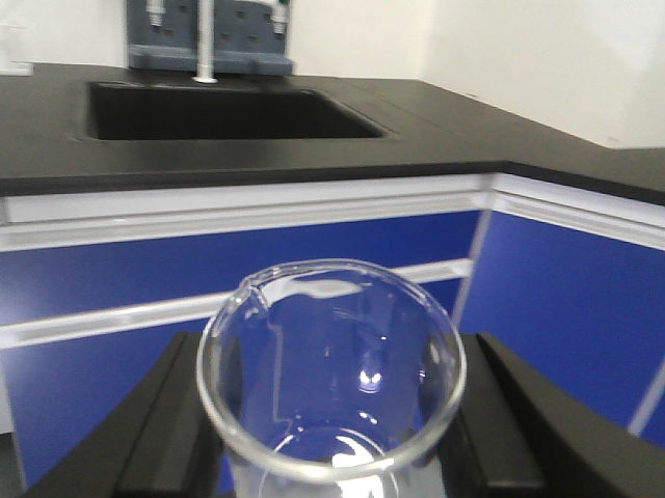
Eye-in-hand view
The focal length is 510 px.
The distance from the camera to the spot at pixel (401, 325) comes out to thirteen centimetres.
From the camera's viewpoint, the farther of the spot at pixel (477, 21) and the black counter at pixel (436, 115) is the spot at pixel (477, 21).
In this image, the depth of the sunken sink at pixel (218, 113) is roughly one hundred twenty centimetres.
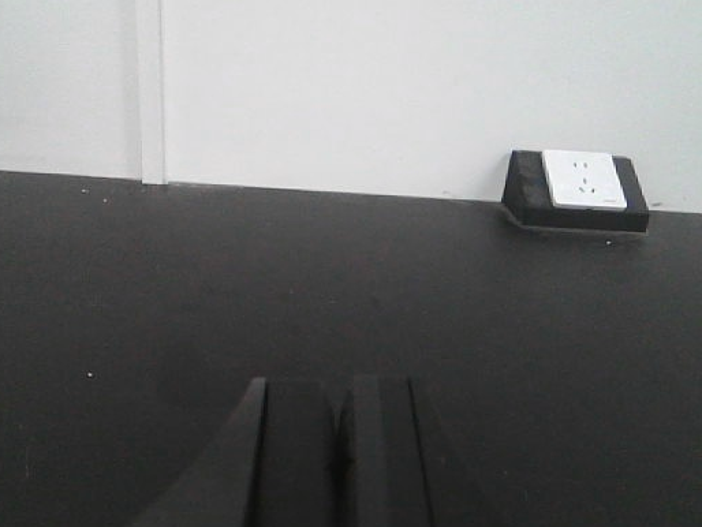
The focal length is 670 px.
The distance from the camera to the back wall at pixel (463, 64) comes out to seventy-seven centimetres.
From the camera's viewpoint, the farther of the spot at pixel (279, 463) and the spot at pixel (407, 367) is the spot at pixel (407, 367).
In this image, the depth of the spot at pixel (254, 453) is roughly nine centimetres.
